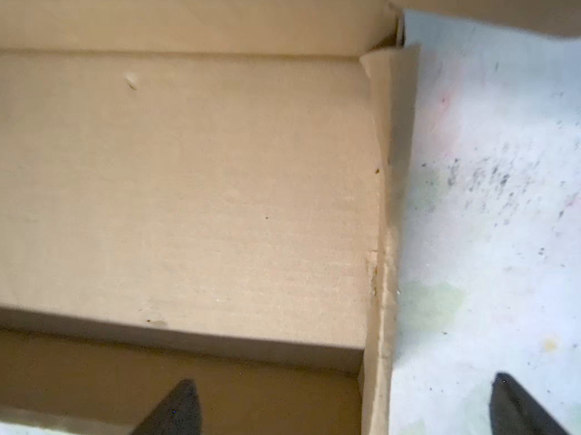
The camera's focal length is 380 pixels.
Operator: Suppose the image is cut down the middle and the two halves trade places. Would the part of the box seen at 115,96 then sit in the left-hand half?
Robot: No.
Operator: Which way must the camera pan, right or left, for the box seen at 115,96 to arrive at the middle of the frame?
Robot: Left.
